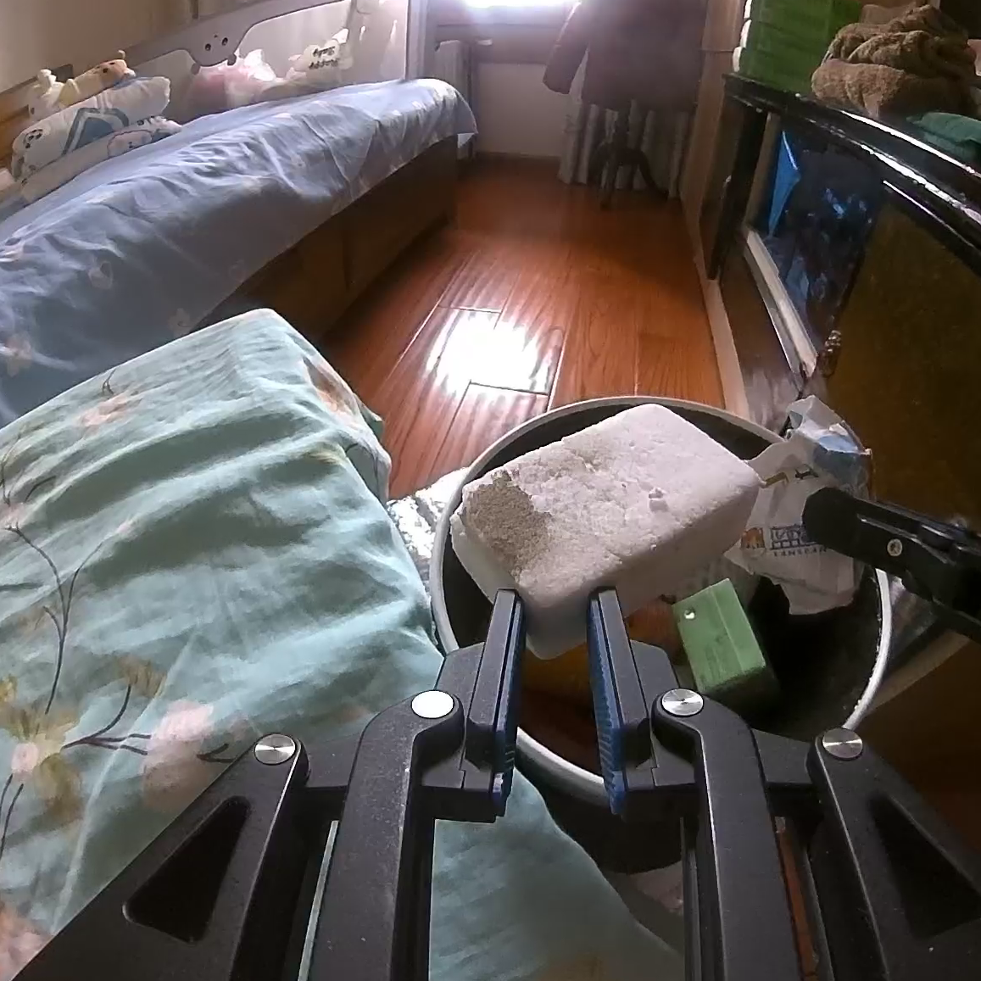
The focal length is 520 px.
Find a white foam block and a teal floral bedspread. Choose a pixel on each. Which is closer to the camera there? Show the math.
White foam block: pixel (634, 500), depth ≈ 13.5 cm
Teal floral bedspread: pixel (168, 570), depth ≈ 15.9 cm
Depths: 13.5 < 15.9
Closer to the camera: white foam block
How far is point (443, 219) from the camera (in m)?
1.529
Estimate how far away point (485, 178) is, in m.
2.007
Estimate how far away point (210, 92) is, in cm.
127.1
